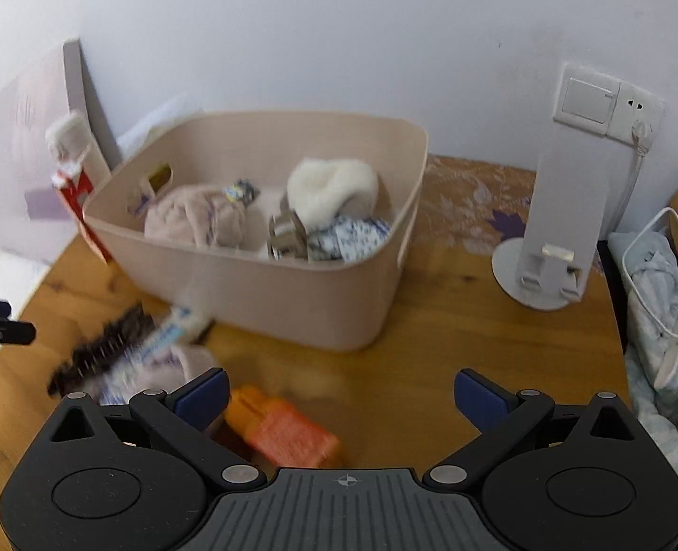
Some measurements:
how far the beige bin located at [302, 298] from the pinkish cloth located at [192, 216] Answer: Straight line: 15.3 centimeters.
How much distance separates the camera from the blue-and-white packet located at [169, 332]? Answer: I'd say 27.2 centimeters.
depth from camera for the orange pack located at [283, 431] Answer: Somewhere near 19.0 centimeters.
